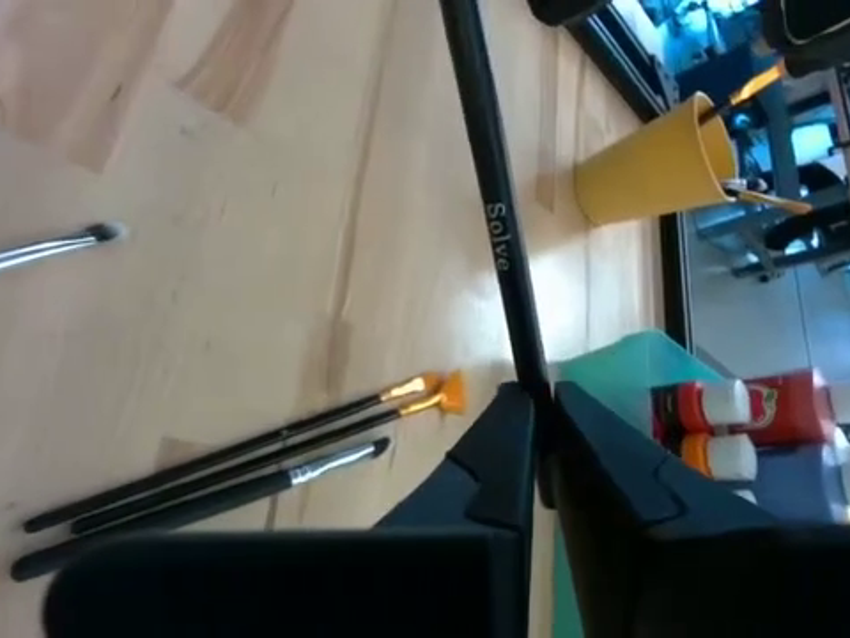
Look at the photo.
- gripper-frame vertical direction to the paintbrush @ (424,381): down
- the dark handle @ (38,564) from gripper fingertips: 6.1 in
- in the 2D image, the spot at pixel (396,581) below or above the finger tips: below
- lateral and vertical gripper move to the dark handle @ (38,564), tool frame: left by 5.4 in, down by 2.6 in
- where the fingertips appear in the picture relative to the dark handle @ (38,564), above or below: above
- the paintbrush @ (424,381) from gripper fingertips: 7.4 in
